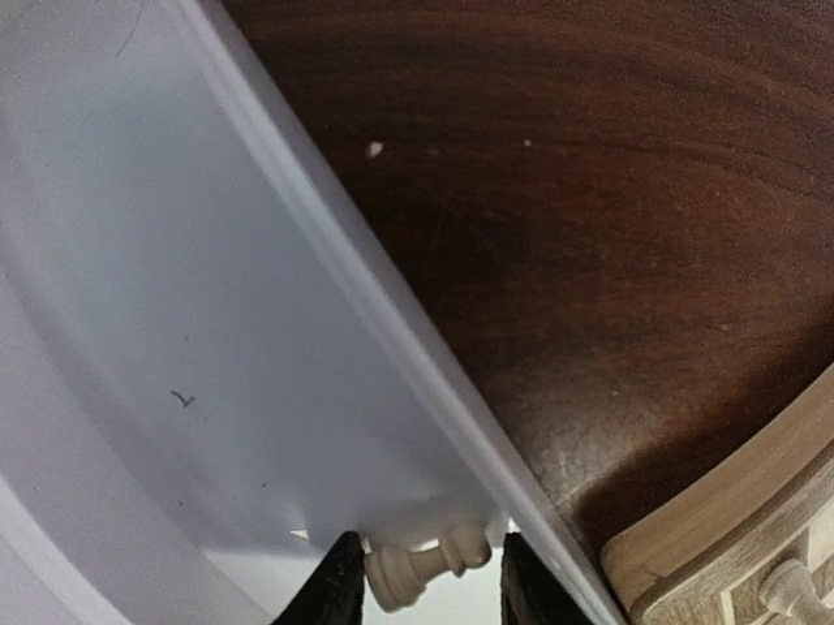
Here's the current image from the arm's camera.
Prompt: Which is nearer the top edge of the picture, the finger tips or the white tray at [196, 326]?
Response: The white tray at [196, 326].

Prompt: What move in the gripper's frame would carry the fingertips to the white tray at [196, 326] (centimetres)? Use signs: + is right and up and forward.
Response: -4.9, +5.3, +1.1

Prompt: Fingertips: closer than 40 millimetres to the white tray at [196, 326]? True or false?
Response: False.

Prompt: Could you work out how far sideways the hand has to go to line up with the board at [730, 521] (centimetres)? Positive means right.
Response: +7.5

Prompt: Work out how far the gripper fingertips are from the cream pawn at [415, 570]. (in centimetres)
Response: 0.6

